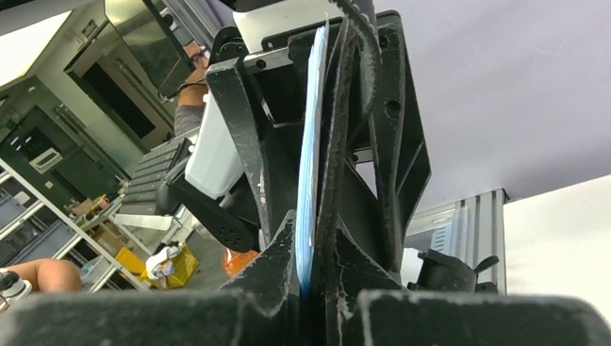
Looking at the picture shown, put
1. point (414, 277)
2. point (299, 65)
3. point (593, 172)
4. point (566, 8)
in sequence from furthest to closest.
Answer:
1. point (593, 172)
2. point (566, 8)
3. point (414, 277)
4. point (299, 65)

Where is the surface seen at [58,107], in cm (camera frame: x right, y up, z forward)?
(-262.9, 69.5, 441.0)

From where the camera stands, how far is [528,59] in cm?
57.6

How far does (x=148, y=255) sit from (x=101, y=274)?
0.867m

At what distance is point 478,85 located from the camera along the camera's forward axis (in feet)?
2.050

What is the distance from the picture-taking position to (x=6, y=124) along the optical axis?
166.08 inches

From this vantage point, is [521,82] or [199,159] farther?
[521,82]

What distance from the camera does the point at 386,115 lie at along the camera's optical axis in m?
0.202

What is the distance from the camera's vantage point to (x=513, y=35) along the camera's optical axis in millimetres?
564

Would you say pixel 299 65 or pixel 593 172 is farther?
pixel 593 172

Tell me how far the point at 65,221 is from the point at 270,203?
3.696 m

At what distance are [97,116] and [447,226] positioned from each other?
4.664 metres

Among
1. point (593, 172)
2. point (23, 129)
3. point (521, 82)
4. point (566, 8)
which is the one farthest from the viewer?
point (23, 129)

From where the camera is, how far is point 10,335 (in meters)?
0.034

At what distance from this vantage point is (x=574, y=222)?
0.566 metres

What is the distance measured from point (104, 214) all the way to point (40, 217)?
45.87 inches

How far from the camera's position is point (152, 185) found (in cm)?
74.3

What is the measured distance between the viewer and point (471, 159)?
27.91 inches

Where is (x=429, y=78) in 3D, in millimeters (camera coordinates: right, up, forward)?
(200, 151, 646)

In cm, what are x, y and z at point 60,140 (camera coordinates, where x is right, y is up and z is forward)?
(-263.4, 34.6, 445.5)

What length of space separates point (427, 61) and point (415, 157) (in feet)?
1.473

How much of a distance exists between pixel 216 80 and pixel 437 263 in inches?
13.64

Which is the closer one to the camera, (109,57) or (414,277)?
(414,277)
